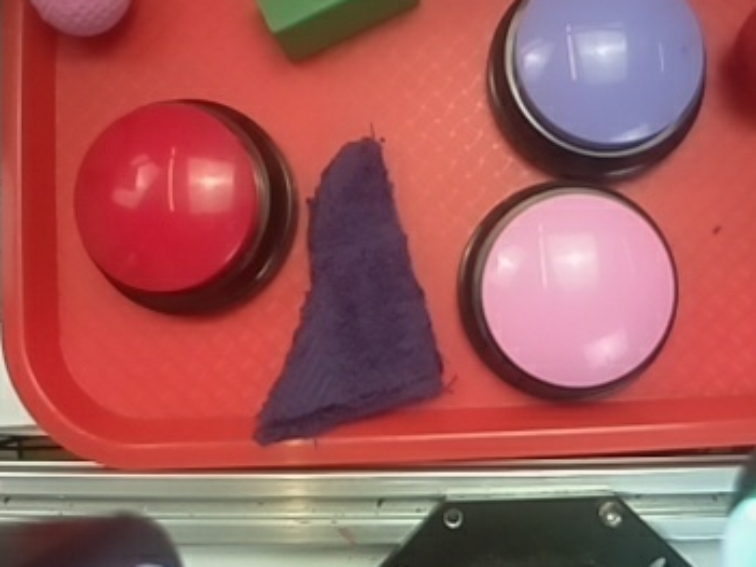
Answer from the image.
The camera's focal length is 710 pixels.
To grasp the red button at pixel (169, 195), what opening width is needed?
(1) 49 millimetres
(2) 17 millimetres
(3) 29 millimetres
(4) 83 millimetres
4
